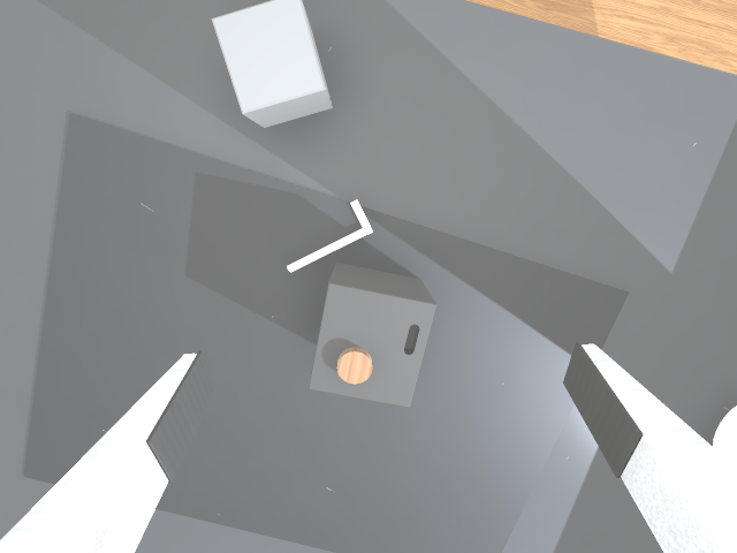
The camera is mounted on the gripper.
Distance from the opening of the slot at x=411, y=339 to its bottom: 0.9 cm
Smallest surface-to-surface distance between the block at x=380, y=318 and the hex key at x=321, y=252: 0.9 cm
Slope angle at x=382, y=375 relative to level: 0 degrees
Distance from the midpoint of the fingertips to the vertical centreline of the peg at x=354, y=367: 5.8 cm
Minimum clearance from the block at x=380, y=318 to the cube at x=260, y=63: 10.6 cm
